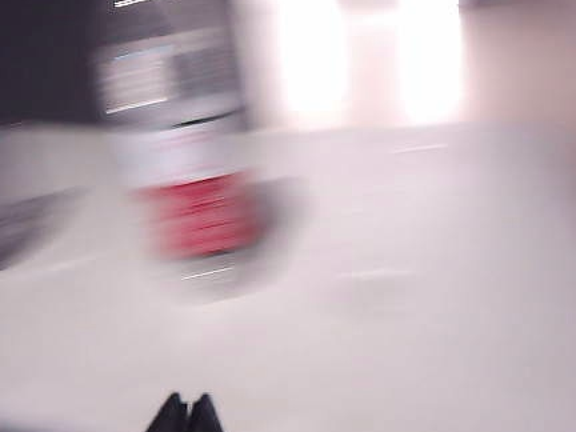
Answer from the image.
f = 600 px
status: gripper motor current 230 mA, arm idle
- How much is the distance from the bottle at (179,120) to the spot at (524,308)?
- ~0.229m
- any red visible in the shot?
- yes, a red band
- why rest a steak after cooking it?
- so it keeps its juices when cut
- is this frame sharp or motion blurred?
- heavily motion blurred
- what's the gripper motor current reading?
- 230 mA
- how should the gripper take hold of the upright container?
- around its sides, gently, keeping it upright
